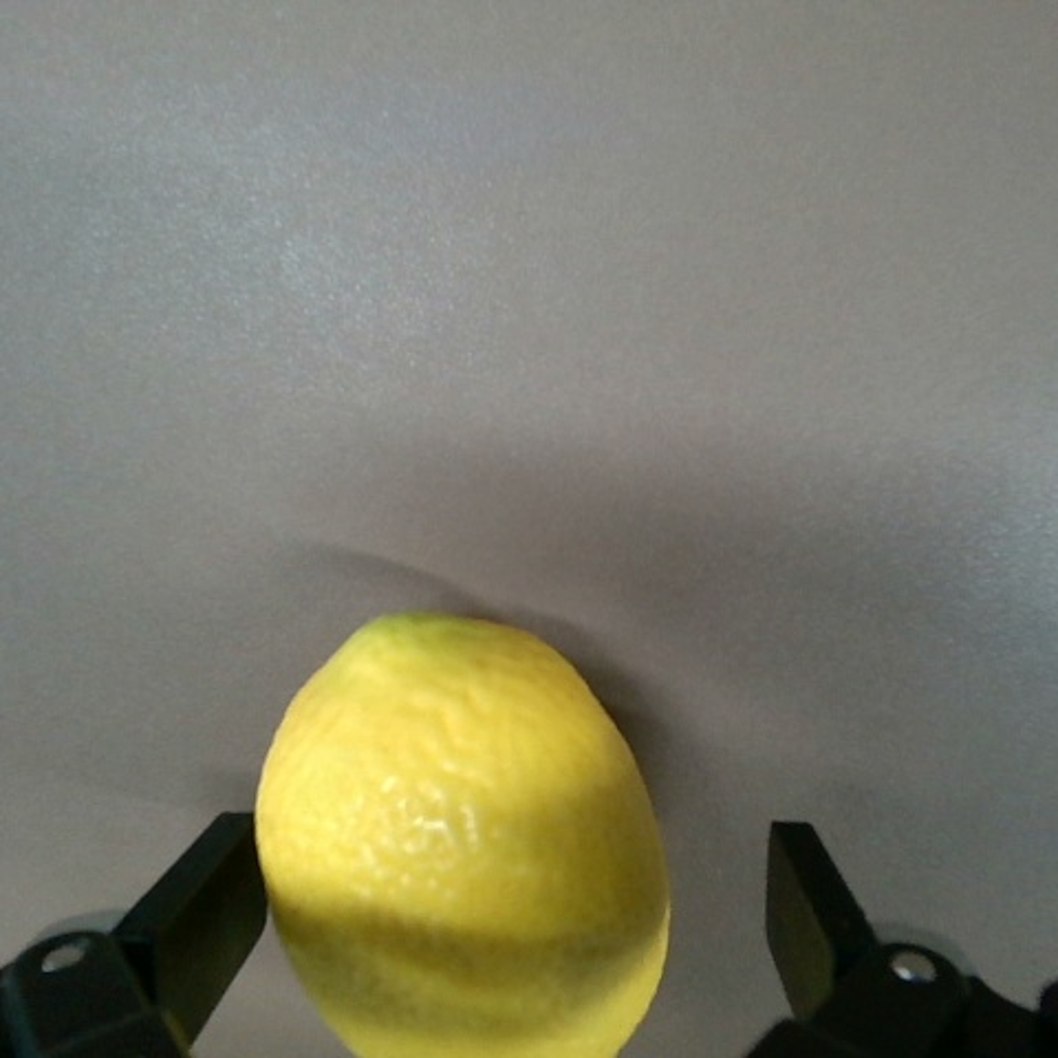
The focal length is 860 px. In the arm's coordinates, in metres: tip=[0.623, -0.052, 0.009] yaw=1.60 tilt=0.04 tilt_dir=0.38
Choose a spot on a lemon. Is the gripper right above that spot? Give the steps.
Lemon: at (461, 834)
Going straight down, the gripper lands at: (517, 861)
Error right in the image ~ -0.005 m
Error up in the image ~ 0.026 m
Image right, in the arm's axes = (cos(yaw), sin(yaw)) = (cos(1.60), sin(1.60)) = (-0.029, 1.000)
Image up, in the arm's axes = (-sin(yaw), cos(yaw)) = (-1.000, -0.029)
Move = error right * image right + error up * image up = -0.005 * (-0.029, 1.000) + 0.026 * (-1.000, -0.029) = (-0.026, -0.006) m
New position = tip + move = (0.623, -0.052) + (-0.026, -0.006) = (0.597, -0.058) m
Distance to move = sqrt((-0.026)**2 + (-0.006)**2) = 0.027 m
Lined up (within 0.02 m)? 0.027 >= 0.02, so no
